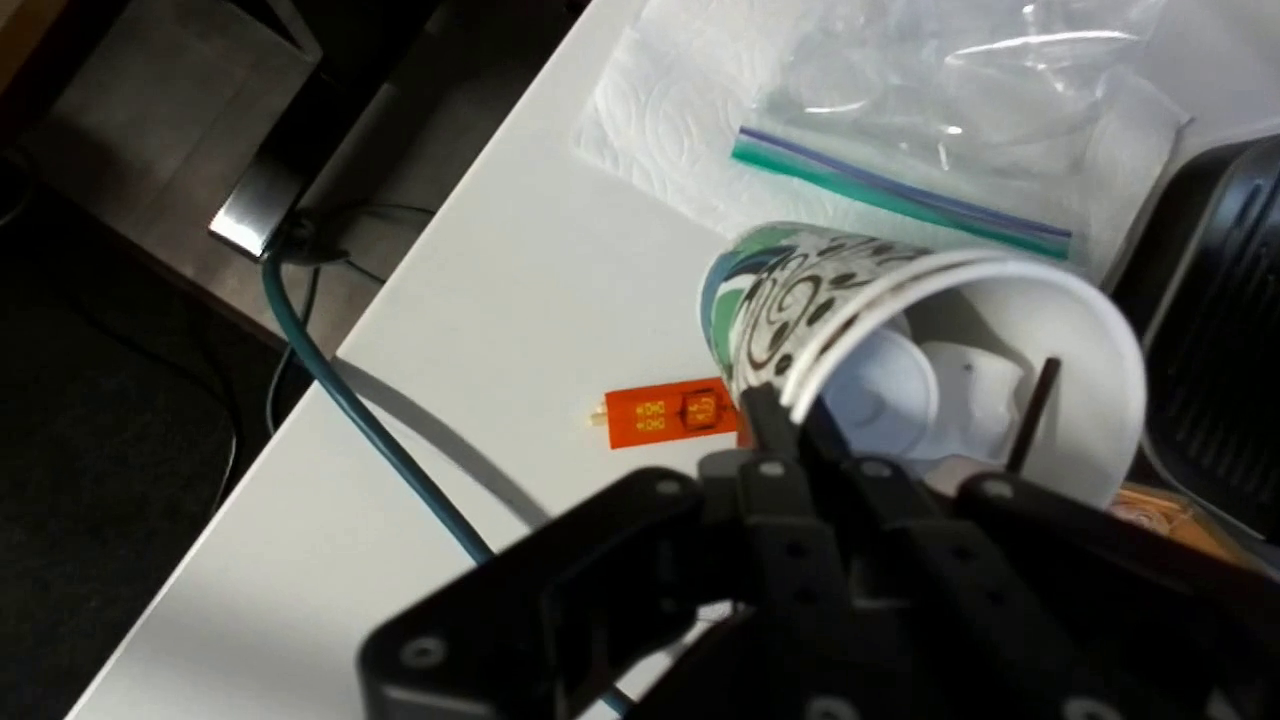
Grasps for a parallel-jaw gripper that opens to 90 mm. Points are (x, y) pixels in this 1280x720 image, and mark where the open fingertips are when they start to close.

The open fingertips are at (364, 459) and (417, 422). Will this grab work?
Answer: Yes

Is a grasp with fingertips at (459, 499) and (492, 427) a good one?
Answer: No

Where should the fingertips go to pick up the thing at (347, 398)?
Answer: [[367, 468], [421, 421]]

